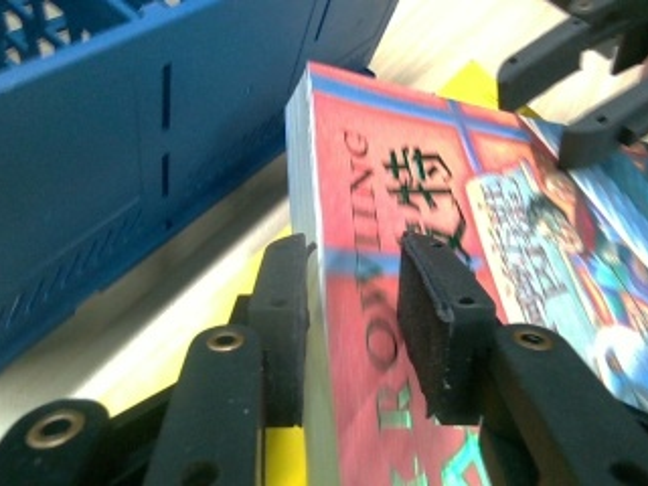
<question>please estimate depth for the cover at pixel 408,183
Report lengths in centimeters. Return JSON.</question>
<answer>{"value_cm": 12.5}</answer>
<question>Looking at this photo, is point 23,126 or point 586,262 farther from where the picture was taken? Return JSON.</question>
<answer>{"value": "point 586,262"}</answer>
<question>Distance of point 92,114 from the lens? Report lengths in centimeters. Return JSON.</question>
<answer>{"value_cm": 10.4}</answer>
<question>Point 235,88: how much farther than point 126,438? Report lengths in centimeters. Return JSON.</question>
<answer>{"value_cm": 9.2}</answer>
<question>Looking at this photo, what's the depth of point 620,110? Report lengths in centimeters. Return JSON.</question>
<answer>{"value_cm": 14.8}</answer>
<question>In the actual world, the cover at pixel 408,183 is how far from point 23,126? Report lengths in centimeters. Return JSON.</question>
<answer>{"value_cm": 9.4}</answer>
